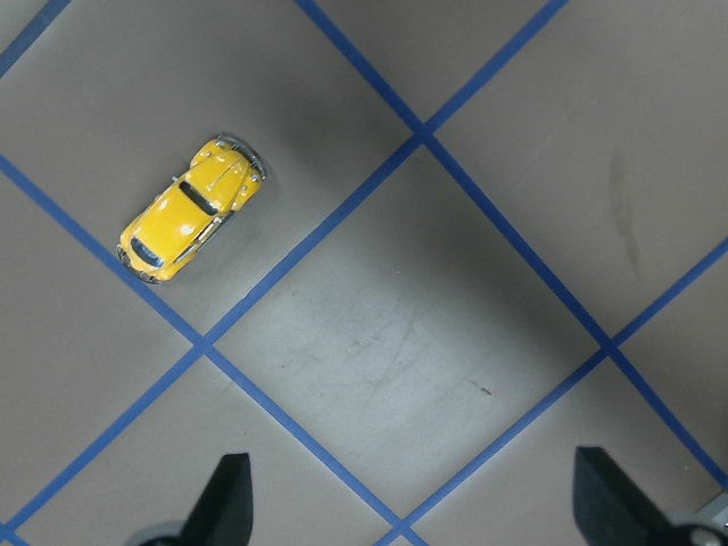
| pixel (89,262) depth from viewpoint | 0.402 m. |
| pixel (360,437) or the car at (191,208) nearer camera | The car at (191,208). |
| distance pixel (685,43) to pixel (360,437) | 0.405 m. |
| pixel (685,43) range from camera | 0.402 m. |
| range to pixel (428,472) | 0.462 m. |
